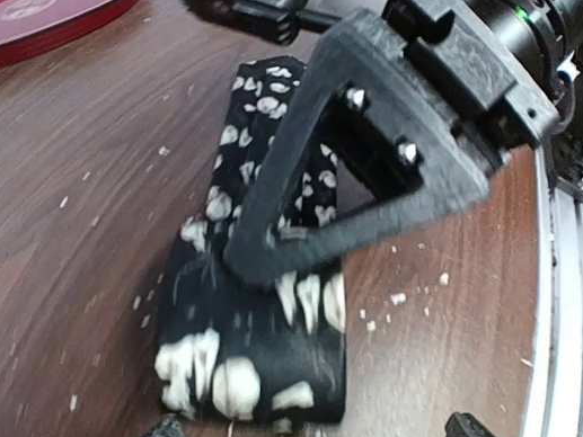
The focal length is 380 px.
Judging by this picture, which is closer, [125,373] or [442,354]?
[125,373]

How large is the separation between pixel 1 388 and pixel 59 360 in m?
0.033

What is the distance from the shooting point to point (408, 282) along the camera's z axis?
0.627 ft

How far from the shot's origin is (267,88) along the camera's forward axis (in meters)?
0.251

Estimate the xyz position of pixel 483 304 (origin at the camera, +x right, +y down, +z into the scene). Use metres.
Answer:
(0.107, 0.047, 0.189)

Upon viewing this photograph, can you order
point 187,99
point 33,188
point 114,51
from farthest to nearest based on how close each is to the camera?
point 114,51 → point 187,99 → point 33,188

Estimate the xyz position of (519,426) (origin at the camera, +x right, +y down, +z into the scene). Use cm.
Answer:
(11.5, 10.5, 14.8)

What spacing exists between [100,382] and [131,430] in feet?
0.081

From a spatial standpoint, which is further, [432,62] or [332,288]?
[332,288]

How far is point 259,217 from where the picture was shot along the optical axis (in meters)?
0.115

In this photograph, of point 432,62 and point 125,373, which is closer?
point 432,62

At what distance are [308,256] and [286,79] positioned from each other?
18.6 centimetres

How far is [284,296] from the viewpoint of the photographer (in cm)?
12.9

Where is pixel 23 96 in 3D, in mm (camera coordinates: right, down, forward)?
(-210, -98, 237)

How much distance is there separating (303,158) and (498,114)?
5.9 centimetres

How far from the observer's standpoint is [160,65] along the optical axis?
27.4cm

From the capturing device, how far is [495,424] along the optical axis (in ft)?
0.485

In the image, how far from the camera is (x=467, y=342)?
0.174 meters

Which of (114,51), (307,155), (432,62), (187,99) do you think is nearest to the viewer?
(432,62)

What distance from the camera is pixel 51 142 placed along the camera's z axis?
0.212 m

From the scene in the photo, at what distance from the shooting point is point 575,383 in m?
0.164

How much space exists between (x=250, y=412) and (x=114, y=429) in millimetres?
63

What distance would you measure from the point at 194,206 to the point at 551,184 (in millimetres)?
282
